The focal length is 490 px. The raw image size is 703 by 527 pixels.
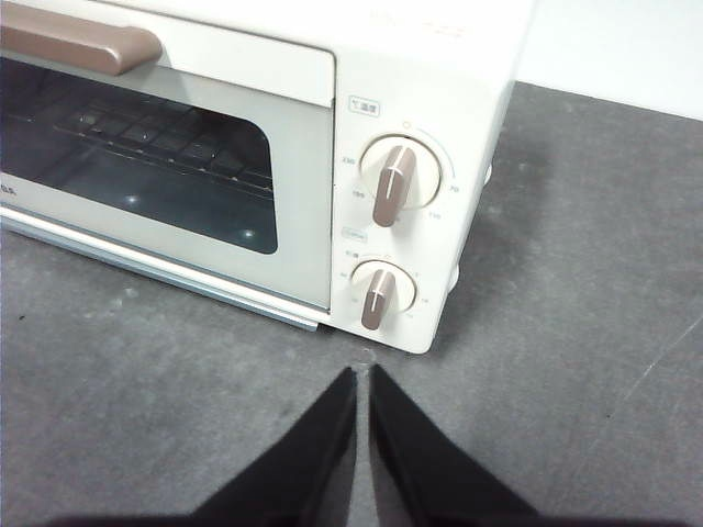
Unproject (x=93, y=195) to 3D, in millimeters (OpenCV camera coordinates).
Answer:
(-172, -43, 321)

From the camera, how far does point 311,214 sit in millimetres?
256

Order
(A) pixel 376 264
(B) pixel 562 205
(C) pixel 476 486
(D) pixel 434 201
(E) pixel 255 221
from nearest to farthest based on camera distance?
(C) pixel 476 486 → (D) pixel 434 201 → (A) pixel 376 264 → (E) pixel 255 221 → (B) pixel 562 205

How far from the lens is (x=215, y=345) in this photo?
0.328 meters

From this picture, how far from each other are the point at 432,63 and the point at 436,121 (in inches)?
0.87

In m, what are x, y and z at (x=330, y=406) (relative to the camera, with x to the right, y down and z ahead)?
(-0.006, 0.028, 0.097)

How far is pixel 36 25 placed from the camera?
0.202m

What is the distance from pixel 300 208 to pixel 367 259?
4.4 cm

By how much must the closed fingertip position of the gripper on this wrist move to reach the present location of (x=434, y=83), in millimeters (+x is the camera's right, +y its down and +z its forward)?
(27, -96, 62)

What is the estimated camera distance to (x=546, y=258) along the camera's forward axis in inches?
16.07

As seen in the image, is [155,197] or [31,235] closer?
[155,197]

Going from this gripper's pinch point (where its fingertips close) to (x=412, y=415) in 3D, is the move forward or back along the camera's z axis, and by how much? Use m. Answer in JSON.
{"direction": "back", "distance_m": 0.030}

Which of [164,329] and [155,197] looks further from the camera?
[164,329]

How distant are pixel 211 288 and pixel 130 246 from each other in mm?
63

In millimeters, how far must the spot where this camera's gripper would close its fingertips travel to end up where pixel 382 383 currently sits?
16

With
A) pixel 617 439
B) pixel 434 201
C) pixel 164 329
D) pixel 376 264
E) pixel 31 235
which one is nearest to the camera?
pixel 434 201

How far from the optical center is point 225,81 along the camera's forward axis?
0.217 m

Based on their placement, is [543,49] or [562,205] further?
[543,49]

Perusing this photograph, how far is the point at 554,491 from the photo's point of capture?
10.86 inches

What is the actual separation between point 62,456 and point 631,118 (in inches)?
25.27

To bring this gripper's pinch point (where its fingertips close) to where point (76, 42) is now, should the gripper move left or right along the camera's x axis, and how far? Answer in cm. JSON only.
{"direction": "left", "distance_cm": 11.3}

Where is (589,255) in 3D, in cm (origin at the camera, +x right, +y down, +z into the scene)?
(19.1, -0.6, 41.5)

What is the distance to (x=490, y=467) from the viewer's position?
0.283 meters

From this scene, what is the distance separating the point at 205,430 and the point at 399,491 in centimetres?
23.7

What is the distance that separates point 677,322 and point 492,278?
137 millimetres

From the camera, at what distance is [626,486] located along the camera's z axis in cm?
28.0

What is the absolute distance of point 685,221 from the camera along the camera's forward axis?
456mm
